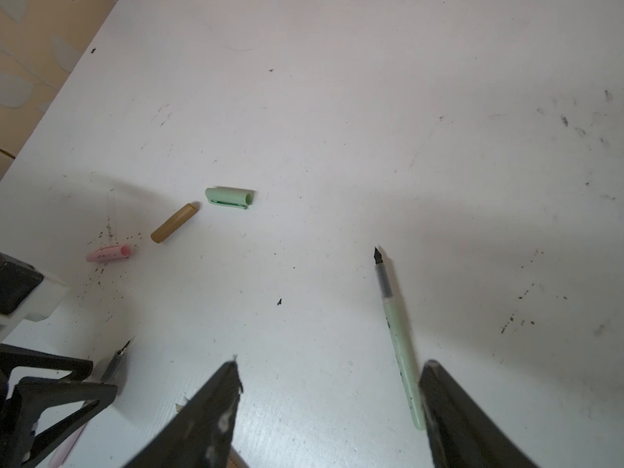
If the pink cap seen at column 113, row 252 were nudged slightly rightward in the image, would it get farther sideways from the green cap seen at column 220, row 195?
A) yes B) no
=> B
Which way does the pink cap seen at column 113, row 252 slide in the picture if it's pulled away from the green cap seen at column 220, row 195, right or left?
A) right B) left
=> B
